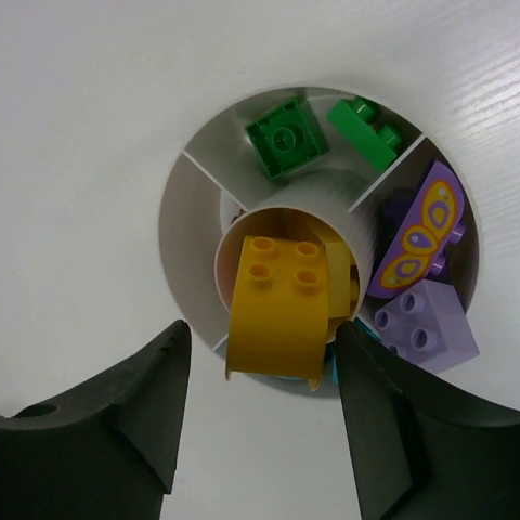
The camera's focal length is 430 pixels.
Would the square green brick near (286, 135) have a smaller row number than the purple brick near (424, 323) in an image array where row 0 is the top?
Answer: yes
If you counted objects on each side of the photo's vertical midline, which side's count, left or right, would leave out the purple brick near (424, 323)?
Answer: left
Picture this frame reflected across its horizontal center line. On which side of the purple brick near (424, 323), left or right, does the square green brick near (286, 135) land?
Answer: left
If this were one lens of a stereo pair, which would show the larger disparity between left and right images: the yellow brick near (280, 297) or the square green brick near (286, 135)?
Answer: the yellow brick
